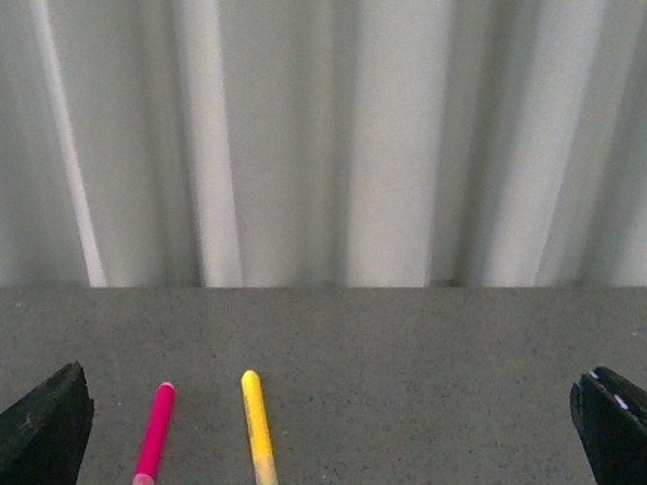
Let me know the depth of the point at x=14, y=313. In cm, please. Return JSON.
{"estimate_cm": 59.6}
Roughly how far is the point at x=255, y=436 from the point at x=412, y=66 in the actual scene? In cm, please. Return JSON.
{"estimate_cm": 34.9}
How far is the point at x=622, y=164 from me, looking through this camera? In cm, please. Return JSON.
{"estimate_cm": 65.8}
